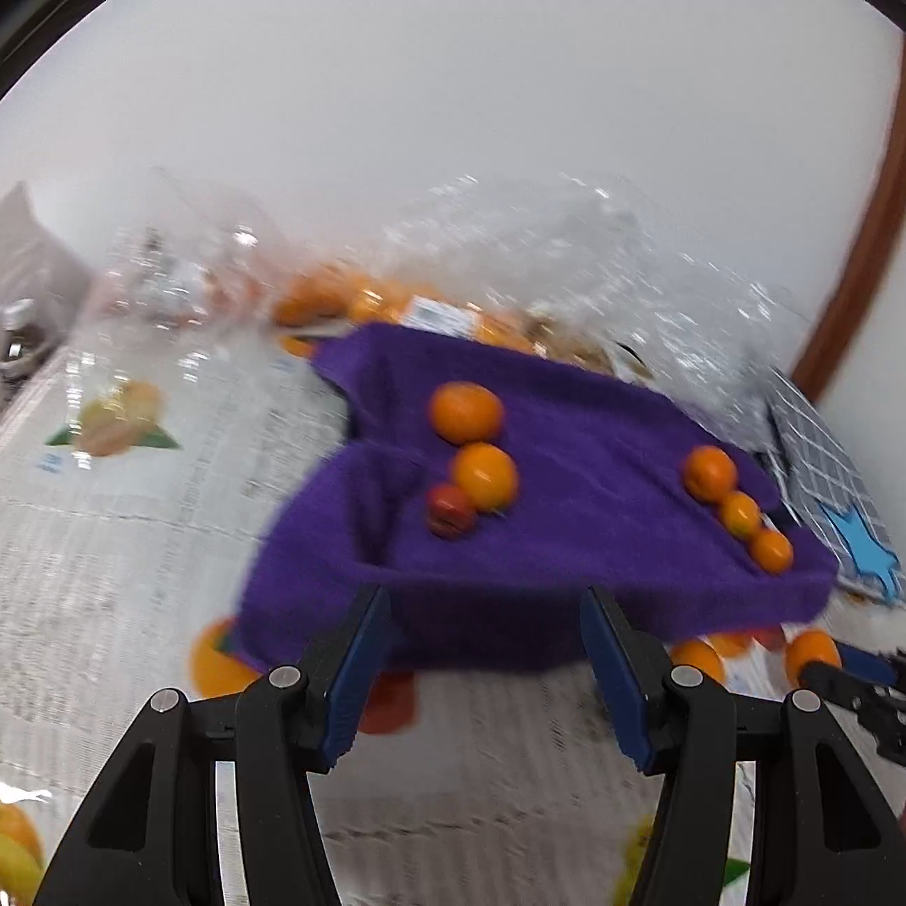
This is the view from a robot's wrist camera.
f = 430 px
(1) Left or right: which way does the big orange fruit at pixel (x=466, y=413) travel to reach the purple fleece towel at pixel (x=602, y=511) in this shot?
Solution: Right.
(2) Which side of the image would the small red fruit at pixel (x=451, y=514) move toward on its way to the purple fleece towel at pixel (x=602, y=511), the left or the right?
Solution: Right.
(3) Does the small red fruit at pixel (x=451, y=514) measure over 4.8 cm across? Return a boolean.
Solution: False
